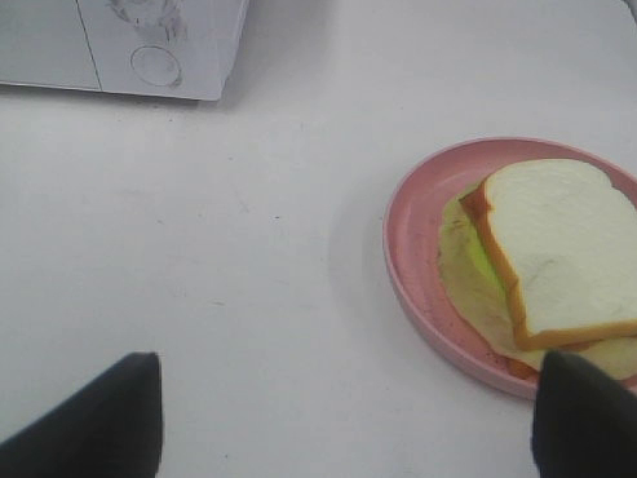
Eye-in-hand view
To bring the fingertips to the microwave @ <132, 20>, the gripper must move 0.140 m to the left, 0.049 m up and 0.362 m forward.
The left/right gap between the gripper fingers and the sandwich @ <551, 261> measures 0.125 m to the right.
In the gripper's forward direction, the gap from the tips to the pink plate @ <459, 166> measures 0.362 m.
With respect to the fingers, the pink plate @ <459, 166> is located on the right.
